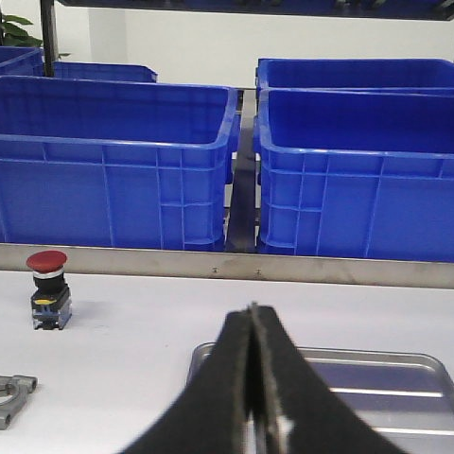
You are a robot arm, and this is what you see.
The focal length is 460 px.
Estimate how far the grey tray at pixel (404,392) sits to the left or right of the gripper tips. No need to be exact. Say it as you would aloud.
One hundred thirty-six millimetres to the right
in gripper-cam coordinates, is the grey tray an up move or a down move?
Down
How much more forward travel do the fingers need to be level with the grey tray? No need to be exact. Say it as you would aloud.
Two hundred thirty-three millimetres
